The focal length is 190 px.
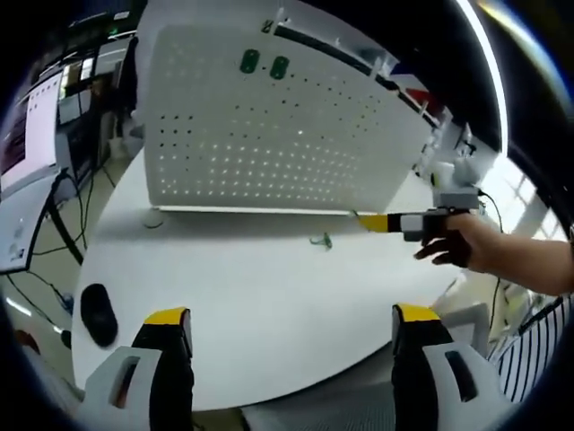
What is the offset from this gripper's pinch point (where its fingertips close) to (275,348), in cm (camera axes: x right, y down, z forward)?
(-1.8, 13.8, 10.9)

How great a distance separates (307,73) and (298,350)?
456mm

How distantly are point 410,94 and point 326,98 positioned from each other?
403.6 centimetres

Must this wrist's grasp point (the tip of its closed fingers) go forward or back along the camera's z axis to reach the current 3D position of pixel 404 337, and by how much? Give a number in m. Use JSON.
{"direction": "back", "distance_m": 0.063}

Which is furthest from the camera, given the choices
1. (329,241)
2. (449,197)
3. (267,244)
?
(329,241)

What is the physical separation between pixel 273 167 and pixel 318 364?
1.219 ft

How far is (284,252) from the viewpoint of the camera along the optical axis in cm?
38.4

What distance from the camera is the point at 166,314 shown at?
8.0 centimetres

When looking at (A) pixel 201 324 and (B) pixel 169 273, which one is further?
(B) pixel 169 273

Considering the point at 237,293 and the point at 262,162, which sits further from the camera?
the point at 262,162

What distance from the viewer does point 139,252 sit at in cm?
26.6

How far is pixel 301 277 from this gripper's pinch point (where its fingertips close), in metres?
0.235

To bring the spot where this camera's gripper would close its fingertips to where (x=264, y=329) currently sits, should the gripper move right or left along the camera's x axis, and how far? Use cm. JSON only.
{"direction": "left", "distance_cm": 3.6}

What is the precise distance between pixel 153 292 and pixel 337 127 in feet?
1.512

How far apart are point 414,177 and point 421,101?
278.7 cm

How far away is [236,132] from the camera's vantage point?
307mm

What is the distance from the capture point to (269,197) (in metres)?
0.435

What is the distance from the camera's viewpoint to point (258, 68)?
0.773 feet

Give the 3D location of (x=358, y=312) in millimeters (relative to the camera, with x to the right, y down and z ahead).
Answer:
(132, 177, 321)

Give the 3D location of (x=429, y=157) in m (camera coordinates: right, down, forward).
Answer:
(3.240, -1.448, 3.380)

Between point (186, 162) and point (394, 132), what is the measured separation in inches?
19.29

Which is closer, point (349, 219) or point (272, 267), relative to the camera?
point (272, 267)

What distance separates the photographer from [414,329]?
0.207ft

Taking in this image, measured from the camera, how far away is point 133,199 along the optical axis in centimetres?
34.6

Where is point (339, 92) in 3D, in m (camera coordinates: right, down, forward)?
(0.098, -0.250, 0.306)

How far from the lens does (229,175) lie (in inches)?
14.31

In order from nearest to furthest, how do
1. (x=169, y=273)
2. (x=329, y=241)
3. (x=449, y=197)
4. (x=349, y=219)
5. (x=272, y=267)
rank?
1. (x=449, y=197)
2. (x=169, y=273)
3. (x=272, y=267)
4. (x=329, y=241)
5. (x=349, y=219)
